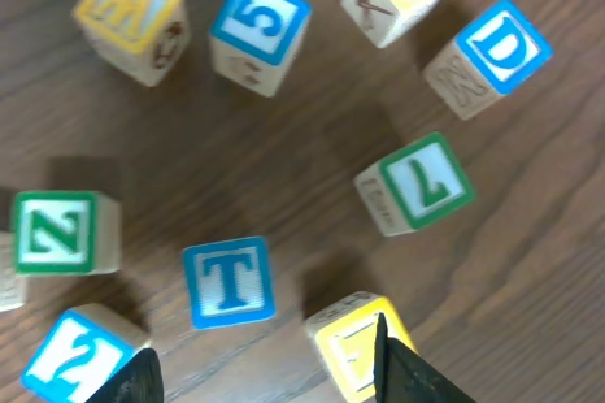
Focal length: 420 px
Query: Would you mind estimating how wide the blue-edged block at [226, 265] is (inches)? Return JSON.
Result: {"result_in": 1}
Query: If I'm looking through this camera, how far away is the yellow block at [125, 18] (inches)? Return JSON.
Result: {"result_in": 6}
Query: Could you tell me how far apart the yellow cube at [340, 328] and the yellow block at [125, 18] really are (inches)? Return JSON.
Result: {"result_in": 6}
